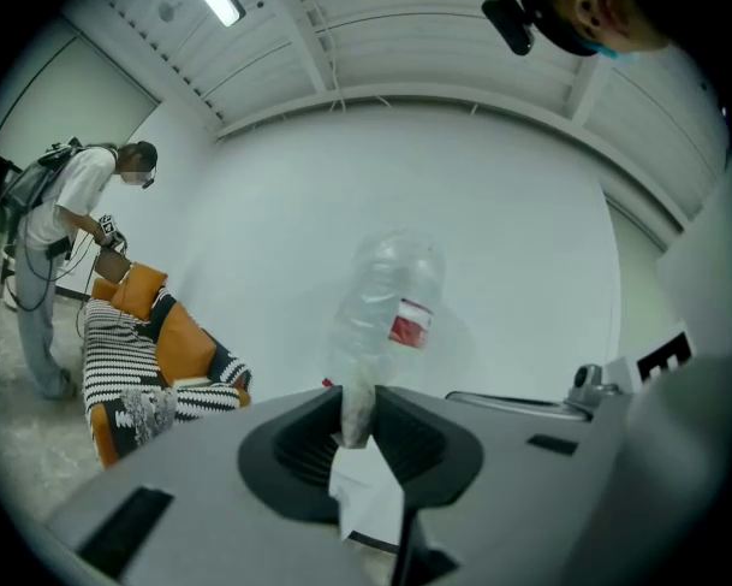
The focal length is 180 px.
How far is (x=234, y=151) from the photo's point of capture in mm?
1413

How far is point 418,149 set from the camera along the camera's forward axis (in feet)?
2.900

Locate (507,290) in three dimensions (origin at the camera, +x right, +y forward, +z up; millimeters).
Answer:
(559, 616, 13)

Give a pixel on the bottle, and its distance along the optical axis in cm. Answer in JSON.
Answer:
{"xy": [385, 308], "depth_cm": 40.1}

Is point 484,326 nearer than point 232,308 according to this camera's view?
Yes

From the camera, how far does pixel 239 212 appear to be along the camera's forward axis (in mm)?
1069

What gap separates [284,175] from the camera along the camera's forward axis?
106.1cm

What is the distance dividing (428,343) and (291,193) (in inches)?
43.78

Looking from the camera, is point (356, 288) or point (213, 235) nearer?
point (356, 288)

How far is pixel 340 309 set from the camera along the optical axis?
0.457 m

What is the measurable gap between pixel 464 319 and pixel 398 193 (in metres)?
0.656

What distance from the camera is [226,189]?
3.978ft

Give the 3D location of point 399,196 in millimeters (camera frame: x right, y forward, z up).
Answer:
(165, 821, 468)

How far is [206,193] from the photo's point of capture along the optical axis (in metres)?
1.305

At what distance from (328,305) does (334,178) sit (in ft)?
2.416

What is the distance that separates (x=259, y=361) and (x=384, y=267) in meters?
0.753

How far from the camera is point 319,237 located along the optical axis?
855mm

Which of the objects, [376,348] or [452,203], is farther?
[452,203]
